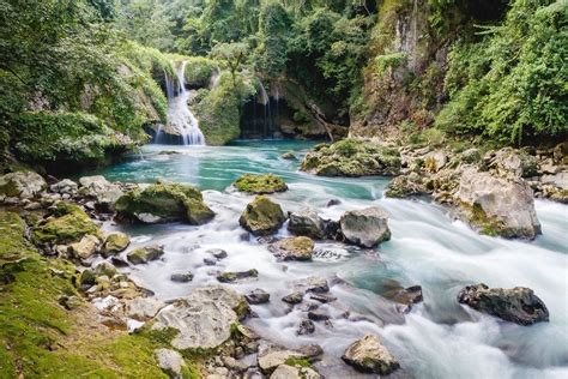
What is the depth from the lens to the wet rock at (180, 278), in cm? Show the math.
Opposite edges: (170, 278), (193, 277)
True size parallel to the image plane ~ 31.2 cm
Size in the image = sqrt((193 - 170)**2 + (278 - 277)**2) = 23 px
Focal length ~ 420 px
Depth = focal length * true size / size in the image = 420 * 31.2 / 23 = 569.7 cm
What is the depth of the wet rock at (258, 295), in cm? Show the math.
Opposite edges: (244, 297), (269, 294)
True size parallel to the image plane ~ 30.8 cm
Size in the image = sqrt((269 - 244)**2 + (297 - 294)**2) = 25 px
Depth = focal length * true size / size in the image = 420 * 30.8 / 25 = 517.4 cm
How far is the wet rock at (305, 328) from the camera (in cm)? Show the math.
Opposite edges: (296, 330), (314, 330)
True size parallel to the image plane ~ 20.2 cm
Size in the image = 314 - 296 = 18 px
Depth = focal length * true size / size in the image = 420 * 20.2 / 18 = 471.3 cm
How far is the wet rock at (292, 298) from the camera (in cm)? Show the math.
Opposite edges: (281, 299), (303, 294)
True size parallel to the image plane ~ 27.9 cm
Size in the image = sqrt((303 - 281)**2 + (299 - 294)**2) = 23 px
Depth = focal length * true size / size in the image = 420 * 27.9 / 23 = 509.5 cm
